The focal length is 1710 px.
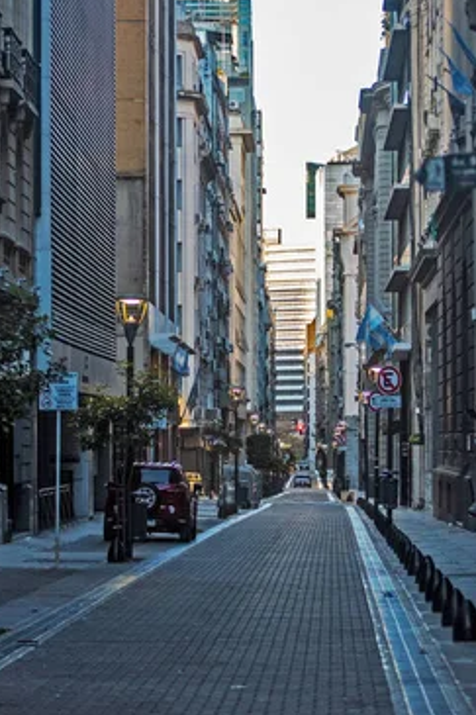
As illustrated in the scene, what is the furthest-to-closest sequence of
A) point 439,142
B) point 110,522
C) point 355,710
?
point 439,142 > point 110,522 > point 355,710

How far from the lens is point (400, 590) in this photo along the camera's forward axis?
22.4m

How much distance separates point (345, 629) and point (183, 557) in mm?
13135

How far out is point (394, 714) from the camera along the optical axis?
12082 millimetres

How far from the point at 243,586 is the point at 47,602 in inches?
135

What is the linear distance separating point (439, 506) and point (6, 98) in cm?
1899

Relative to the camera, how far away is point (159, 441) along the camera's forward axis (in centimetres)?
6849

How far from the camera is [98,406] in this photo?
32560mm

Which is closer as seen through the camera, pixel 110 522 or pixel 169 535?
pixel 110 522

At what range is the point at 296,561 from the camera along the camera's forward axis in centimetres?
2942

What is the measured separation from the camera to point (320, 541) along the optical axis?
36.9 meters

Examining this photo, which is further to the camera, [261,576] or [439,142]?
[439,142]

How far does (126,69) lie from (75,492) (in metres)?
23.5

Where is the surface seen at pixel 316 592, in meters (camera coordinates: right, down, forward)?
(1.03, 3.09, 22.49)

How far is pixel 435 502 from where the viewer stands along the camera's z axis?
49.7 metres

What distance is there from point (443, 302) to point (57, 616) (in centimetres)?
2948

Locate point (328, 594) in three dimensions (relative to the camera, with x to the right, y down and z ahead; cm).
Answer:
(117, 307, 2218)

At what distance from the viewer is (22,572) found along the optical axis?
26031 millimetres

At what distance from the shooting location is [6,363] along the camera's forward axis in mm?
20134

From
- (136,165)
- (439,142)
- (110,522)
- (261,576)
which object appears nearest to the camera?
(261,576)

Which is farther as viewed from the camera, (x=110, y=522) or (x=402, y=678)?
(x=110, y=522)

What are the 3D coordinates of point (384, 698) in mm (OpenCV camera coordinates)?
(1101, 2555, 12817)

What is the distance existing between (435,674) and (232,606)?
22.1 ft
